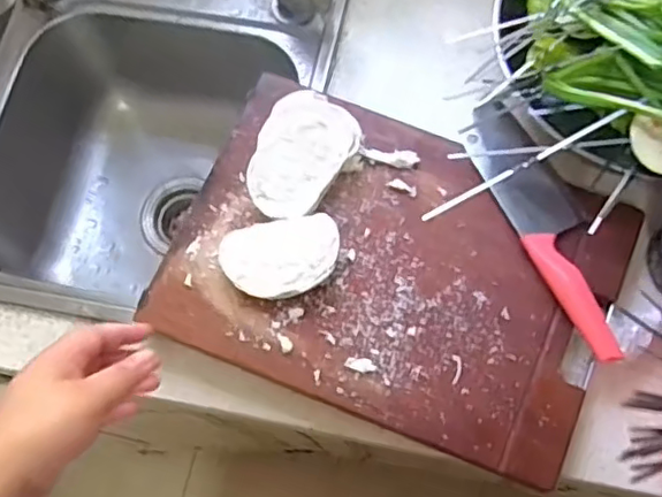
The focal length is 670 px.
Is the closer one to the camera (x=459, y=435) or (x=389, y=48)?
(x=459, y=435)

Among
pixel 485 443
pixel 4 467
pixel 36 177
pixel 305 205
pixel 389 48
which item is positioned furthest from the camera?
pixel 36 177

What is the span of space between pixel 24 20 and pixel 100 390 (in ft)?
1.927

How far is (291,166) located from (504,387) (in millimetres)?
277

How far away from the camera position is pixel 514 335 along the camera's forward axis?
22.68 inches

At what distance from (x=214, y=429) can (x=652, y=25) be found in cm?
101.5

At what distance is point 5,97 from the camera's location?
0.780m

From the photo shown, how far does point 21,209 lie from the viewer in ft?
2.625

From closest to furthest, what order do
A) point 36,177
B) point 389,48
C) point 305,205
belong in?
point 305,205
point 389,48
point 36,177

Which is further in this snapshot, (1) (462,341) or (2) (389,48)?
(2) (389,48)

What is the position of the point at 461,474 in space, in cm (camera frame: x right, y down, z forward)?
(26.6, 46.2, 129.2)

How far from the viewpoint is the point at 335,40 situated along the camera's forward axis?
2.452 ft

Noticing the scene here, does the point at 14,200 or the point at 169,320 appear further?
the point at 14,200

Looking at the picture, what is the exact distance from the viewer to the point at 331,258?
59.3cm

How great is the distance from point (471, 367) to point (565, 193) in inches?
7.55

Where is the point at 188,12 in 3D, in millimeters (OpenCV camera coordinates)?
(-154, -255, 788)

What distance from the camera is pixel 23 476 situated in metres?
0.382

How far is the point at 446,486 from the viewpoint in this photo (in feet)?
4.255

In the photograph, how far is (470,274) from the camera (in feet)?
1.979

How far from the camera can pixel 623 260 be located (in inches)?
23.80

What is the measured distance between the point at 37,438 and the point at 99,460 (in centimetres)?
87.2

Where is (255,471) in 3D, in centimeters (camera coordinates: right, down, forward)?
(-15.2, 45.4, 131.6)
